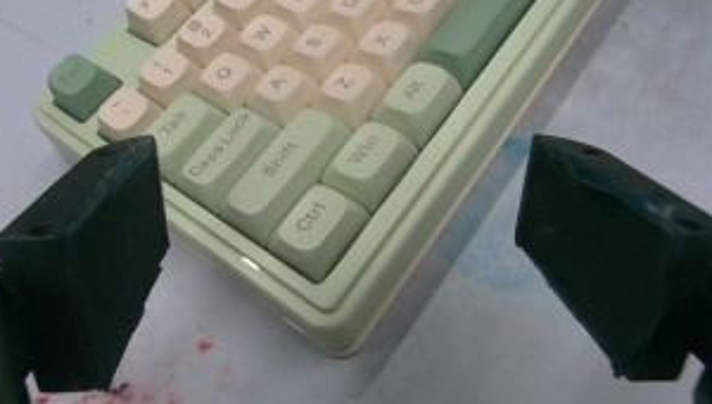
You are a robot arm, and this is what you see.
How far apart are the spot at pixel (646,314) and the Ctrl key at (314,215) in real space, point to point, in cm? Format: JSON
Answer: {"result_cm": 7.6}
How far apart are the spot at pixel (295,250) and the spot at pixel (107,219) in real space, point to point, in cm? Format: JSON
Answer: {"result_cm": 5.4}
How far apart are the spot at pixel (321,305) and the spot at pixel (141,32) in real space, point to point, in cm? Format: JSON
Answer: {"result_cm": 12.3}
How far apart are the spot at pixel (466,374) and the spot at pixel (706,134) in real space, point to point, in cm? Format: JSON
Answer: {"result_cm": 9.7}
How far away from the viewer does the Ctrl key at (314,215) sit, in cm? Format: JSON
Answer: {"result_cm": 13.1}
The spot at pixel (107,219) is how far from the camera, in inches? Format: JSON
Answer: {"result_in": 3.2}
